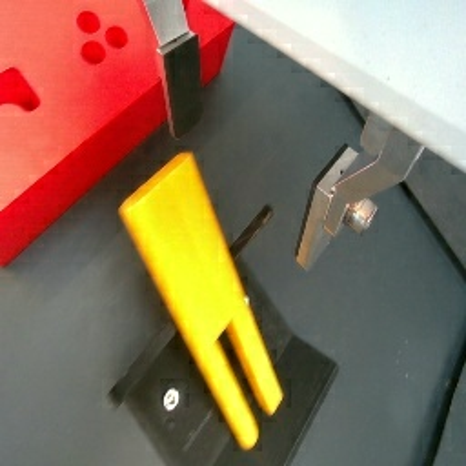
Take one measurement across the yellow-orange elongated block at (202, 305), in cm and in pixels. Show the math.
Real span: about 4.3 cm
Opposite edges: (173, 317), (243, 290)
Span in pixels = sqrt((243 - 173)^2 + (317 - 290)^2) = 75 px
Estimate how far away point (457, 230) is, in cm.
31.9
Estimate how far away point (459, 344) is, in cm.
30.4
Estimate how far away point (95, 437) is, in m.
0.186
